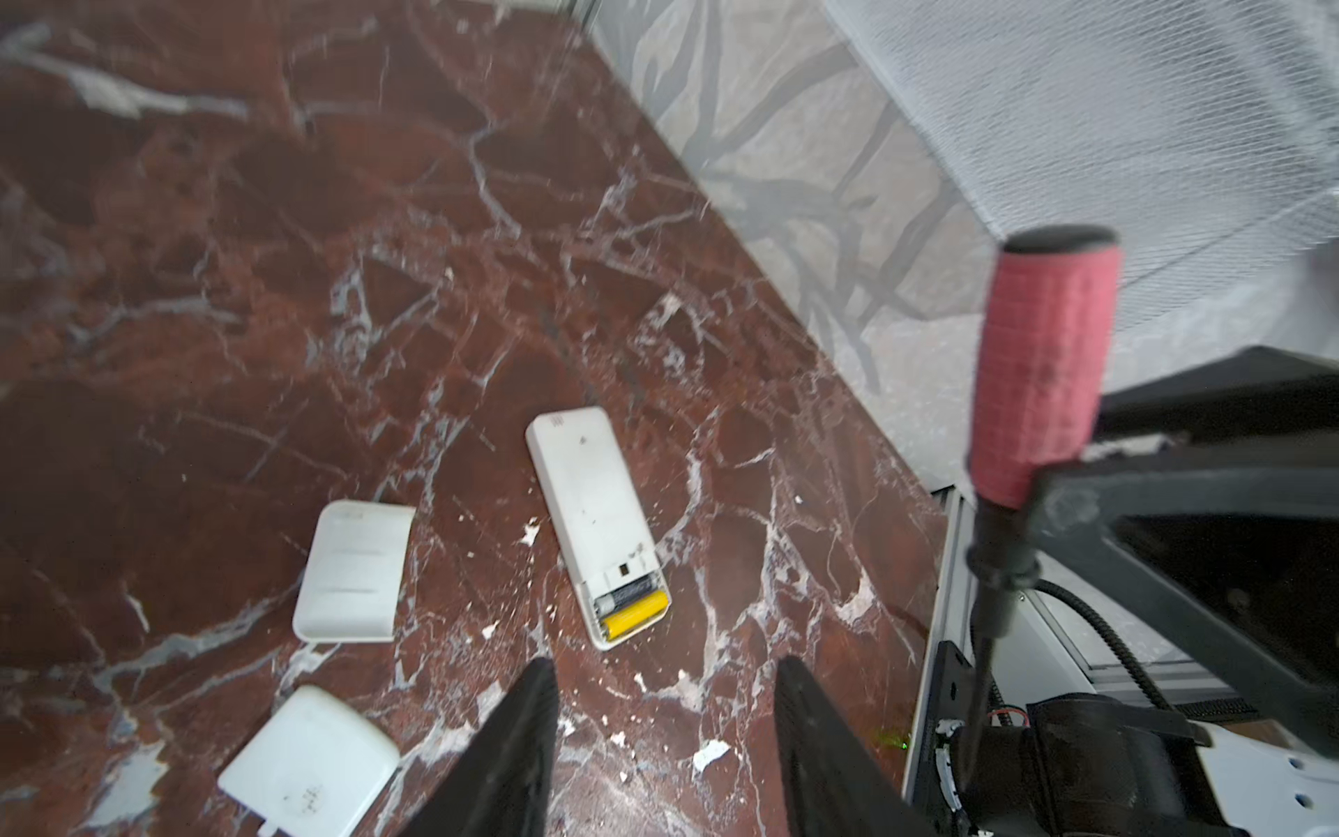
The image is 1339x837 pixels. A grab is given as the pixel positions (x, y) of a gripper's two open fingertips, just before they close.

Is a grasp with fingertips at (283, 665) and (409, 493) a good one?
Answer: Yes

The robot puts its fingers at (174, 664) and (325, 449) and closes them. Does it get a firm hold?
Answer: No

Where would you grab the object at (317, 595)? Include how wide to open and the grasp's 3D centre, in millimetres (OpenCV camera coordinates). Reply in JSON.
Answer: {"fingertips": [[275, 687], [391, 476]], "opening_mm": 89, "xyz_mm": [-144, 63, 207]}

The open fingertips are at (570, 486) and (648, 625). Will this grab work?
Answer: No

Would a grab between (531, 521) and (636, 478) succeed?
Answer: Yes

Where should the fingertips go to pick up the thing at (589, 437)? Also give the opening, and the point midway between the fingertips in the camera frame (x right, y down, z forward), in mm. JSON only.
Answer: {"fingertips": [[537, 536], [646, 506]], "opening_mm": 77, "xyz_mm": [-43, 59, 288]}

